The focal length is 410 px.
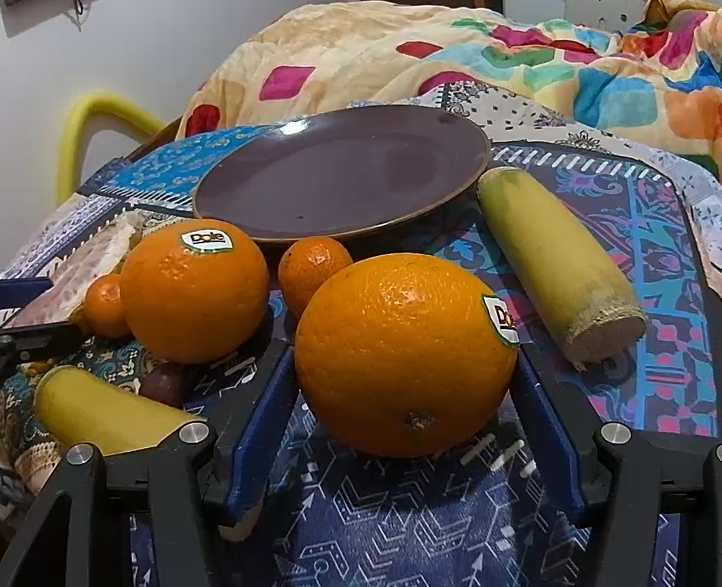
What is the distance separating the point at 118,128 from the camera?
1.177 metres

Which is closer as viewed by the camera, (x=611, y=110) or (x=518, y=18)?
(x=611, y=110)

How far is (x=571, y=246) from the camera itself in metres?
0.144

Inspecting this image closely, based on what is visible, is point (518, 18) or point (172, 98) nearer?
point (172, 98)

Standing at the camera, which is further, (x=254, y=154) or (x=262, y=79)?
(x=262, y=79)

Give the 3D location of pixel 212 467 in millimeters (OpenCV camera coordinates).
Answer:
(-29, 33, 71)

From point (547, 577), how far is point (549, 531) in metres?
0.015

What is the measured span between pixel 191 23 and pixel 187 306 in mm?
1714

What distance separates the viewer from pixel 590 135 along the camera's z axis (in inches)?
9.77

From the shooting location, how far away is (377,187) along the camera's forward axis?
247 mm

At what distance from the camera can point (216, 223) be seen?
0.530ft

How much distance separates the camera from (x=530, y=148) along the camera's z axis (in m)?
0.252

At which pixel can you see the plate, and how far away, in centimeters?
[340,175], 26.8 centimeters

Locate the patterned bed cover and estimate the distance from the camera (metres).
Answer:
(413, 551), 0.105 metres

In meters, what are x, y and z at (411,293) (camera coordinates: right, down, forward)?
(0.012, 0.000, 0.100)

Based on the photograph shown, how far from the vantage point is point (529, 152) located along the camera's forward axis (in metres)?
0.251

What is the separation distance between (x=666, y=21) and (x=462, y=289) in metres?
1.095

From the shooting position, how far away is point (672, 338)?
0.438ft

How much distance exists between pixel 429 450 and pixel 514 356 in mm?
34
